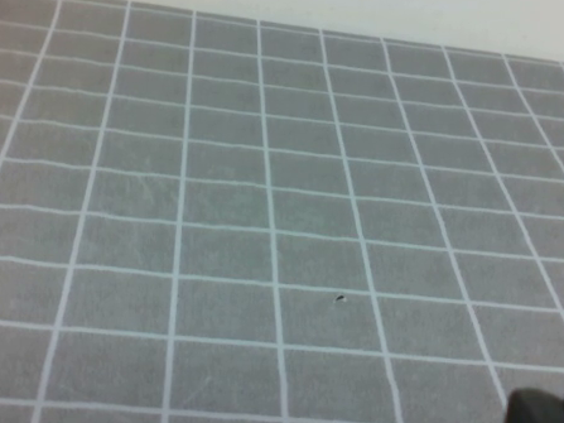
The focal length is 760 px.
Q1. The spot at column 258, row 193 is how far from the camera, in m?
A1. 0.439 m

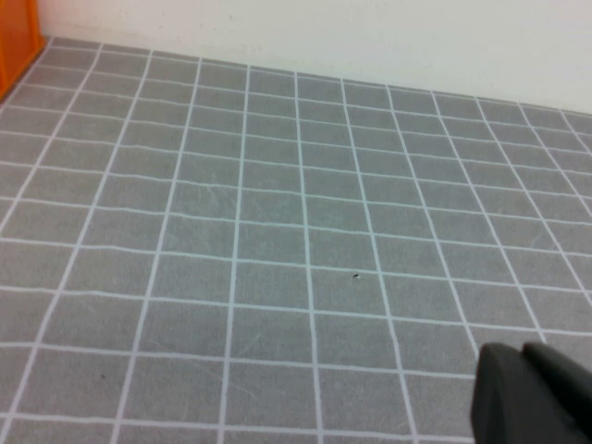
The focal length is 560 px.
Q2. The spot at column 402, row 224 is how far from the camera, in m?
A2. 0.437 m

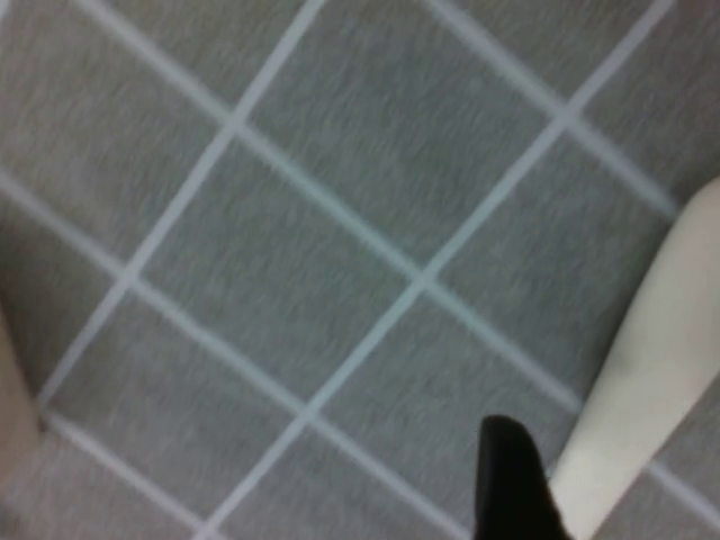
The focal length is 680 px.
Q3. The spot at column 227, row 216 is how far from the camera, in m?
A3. 0.140 m

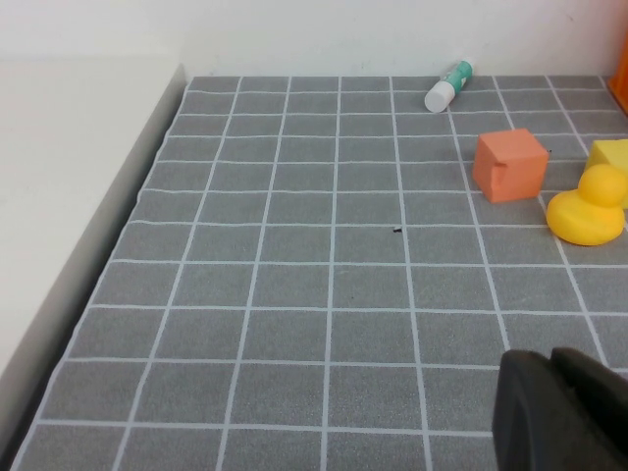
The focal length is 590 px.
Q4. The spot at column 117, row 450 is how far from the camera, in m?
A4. 0.305 m

